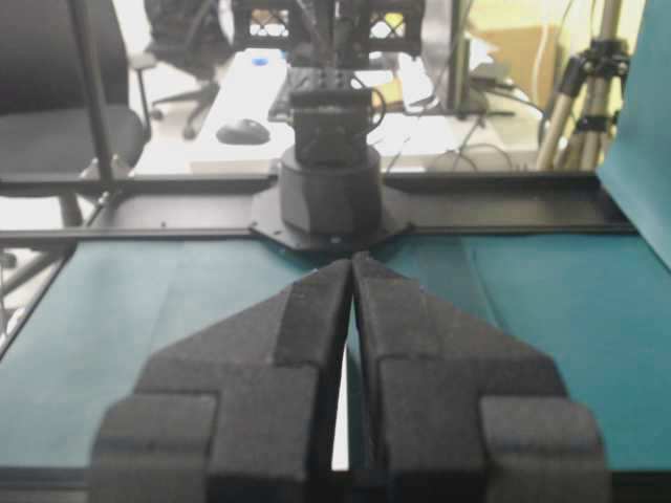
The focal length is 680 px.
Between the computer mouse at (243, 131) and the black office chair at (63, 93), the distance is 30.1 in.
From the lens, the computer mouse at (243, 131) is about 51.5 in away.
In this image, the depth of the surface at (645, 339) is roughly 21.2 in.
The camera's distance to the black office chair at (63, 93) is greater than its distance to the surface at (130, 206) by 42.0 in.
